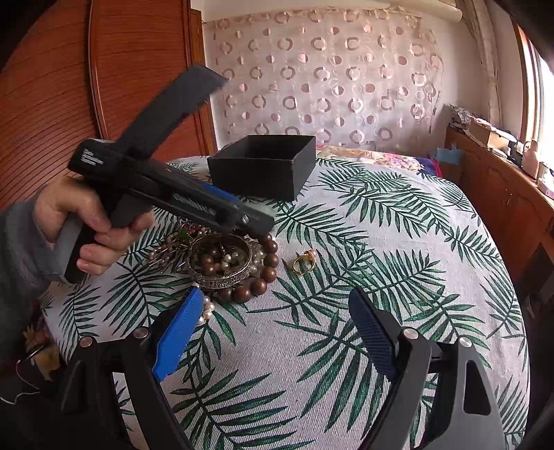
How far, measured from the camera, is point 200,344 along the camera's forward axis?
0.134 m

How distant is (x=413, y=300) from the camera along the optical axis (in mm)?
143

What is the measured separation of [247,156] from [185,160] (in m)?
0.208

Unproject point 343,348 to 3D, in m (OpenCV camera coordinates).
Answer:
(0.046, 0.078, 0.125)

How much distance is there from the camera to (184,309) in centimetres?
8.8

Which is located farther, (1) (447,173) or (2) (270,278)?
(1) (447,173)

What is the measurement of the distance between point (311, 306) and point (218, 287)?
0.239 feet

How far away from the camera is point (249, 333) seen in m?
0.140

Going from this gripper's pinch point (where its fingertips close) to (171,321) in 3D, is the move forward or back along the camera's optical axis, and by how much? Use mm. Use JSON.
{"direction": "back", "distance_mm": 51}

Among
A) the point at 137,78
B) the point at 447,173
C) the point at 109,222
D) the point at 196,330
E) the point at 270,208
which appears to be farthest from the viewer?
the point at 447,173

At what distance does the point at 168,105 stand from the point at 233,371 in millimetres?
179

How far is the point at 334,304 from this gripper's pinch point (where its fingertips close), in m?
0.053

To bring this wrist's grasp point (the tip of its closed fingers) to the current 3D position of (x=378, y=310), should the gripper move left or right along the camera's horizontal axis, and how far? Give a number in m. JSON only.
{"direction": "right", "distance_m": 0.046}

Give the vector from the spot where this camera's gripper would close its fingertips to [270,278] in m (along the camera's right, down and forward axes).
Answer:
(-0.005, 0.001, 0.044)

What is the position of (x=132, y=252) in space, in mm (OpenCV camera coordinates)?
(-178, 23, 222)

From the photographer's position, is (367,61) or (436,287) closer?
(436,287)

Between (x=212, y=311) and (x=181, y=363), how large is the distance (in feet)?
0.166

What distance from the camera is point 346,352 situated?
0.400 feet

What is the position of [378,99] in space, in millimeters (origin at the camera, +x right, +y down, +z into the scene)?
(940, -1236, 1511)

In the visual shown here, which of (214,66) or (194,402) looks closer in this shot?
(194,402)

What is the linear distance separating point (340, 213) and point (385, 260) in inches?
3.36

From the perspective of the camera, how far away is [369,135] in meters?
1.771

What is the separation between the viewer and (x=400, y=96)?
4.580 feet

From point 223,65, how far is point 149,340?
2.487 meters

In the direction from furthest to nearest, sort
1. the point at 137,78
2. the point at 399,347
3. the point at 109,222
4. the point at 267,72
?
the point at 267,72
the point at 137,78
the point at 109,222
the point at 399,347

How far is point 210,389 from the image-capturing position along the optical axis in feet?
0.351

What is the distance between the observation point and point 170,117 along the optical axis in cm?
10.9
